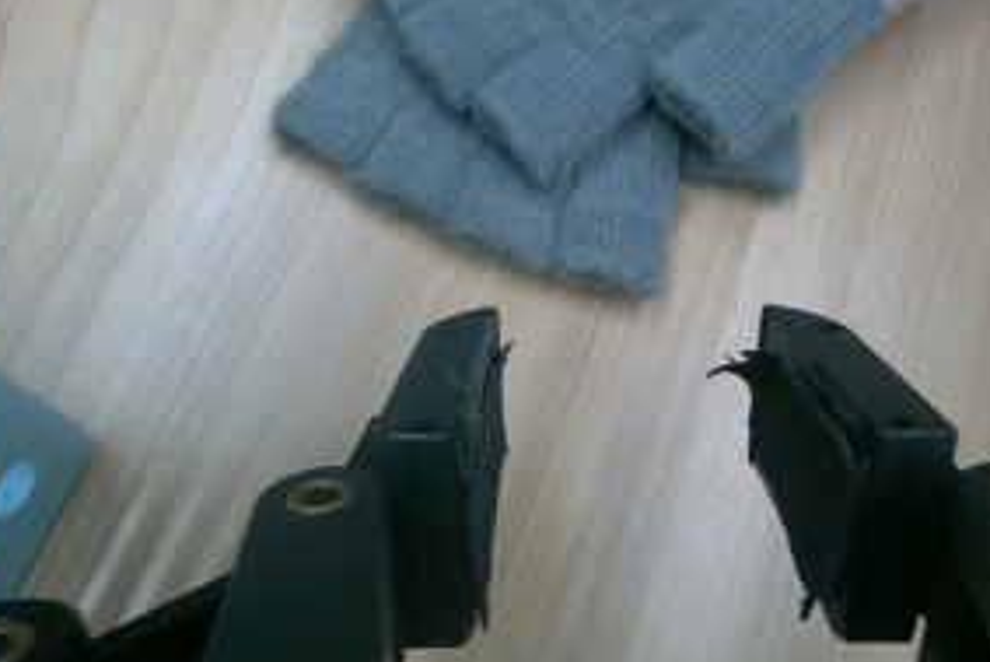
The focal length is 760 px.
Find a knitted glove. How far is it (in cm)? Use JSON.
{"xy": [578, 232], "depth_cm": 16.7}
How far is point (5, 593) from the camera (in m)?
0.131
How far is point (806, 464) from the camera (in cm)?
8.7
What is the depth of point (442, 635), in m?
0.081
